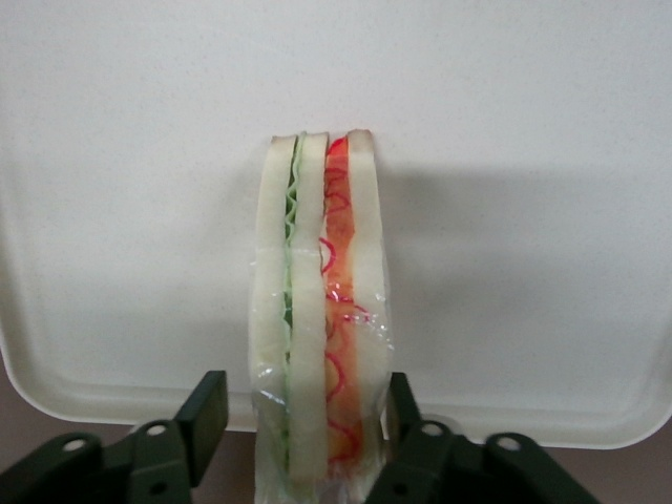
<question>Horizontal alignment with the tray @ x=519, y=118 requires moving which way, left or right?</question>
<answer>right</answer>
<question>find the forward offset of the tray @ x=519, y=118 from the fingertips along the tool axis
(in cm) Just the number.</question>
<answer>4.2</answer>
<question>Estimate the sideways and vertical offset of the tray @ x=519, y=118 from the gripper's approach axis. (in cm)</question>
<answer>9.5 right / 11.1 up</answer>
